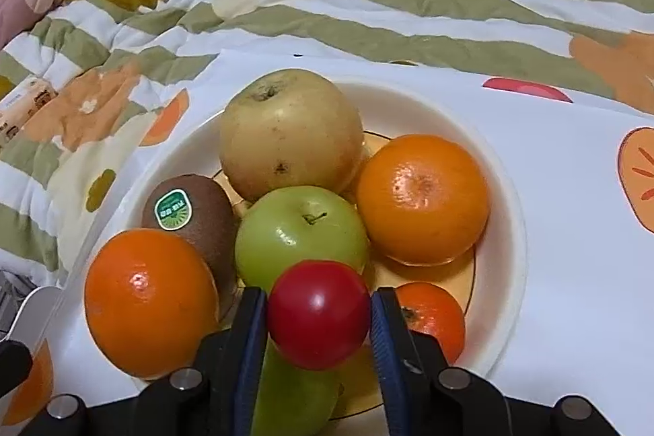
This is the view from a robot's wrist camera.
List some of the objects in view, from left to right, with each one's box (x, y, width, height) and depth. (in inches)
orange fruit: [84, 229, 134, 150]; 5.3 in
brown kiwi: [142, 174, 96, 138]; 7.4 in
green apple: [235, 186, 133, 107]; 6.1 in
orange fruit: [355, 135, 135, 130]; 6.2 in
orange cherry tomato: [396, 281, 70, 83]; 5.8 in

